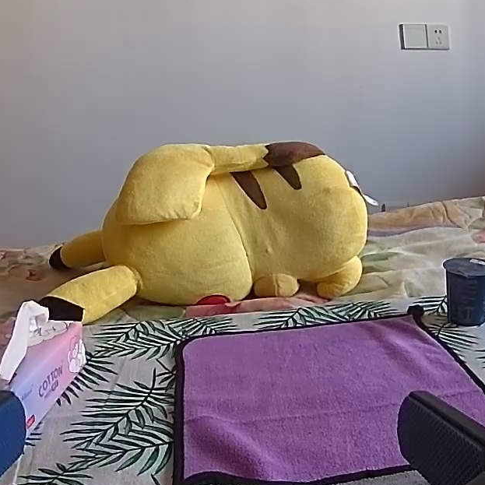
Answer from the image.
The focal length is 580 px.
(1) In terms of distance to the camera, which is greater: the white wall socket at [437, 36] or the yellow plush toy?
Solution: The white wall socket sits farther back.
